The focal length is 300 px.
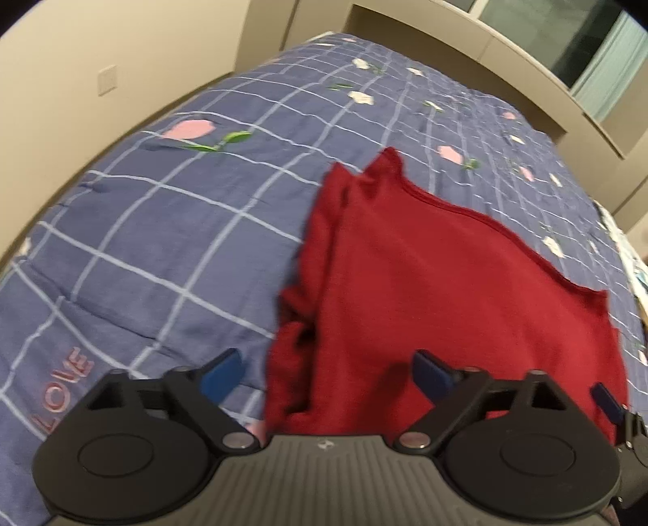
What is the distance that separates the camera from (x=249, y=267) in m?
0.180

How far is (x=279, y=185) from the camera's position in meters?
0.227

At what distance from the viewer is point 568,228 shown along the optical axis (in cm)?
43.4

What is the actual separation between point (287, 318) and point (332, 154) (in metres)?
0.187

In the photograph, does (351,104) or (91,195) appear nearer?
(91,195)

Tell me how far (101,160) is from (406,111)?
455 millimetres

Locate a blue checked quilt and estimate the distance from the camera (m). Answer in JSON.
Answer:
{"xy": [162, 227], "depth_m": 0.172}

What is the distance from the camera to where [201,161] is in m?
0.216

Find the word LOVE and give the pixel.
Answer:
[61, 389]

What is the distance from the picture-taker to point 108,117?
745mm

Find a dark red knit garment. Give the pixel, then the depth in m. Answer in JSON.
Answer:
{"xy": [446, 291], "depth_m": 0.194}

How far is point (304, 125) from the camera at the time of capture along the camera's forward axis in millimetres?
300

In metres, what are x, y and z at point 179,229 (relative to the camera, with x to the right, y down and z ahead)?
(-0.095, -0.032, 0.176)

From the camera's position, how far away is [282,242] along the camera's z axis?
0.198 metres

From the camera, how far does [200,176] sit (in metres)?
0.206

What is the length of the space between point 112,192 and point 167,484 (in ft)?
0.698

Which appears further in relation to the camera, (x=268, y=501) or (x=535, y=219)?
(x=535, y=219)

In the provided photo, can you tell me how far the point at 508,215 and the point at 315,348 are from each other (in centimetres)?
36.2

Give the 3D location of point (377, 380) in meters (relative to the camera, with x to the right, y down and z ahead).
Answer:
(0.027, 0.053, 0.151)

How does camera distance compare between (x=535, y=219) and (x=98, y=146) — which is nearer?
(x=535, y=219)
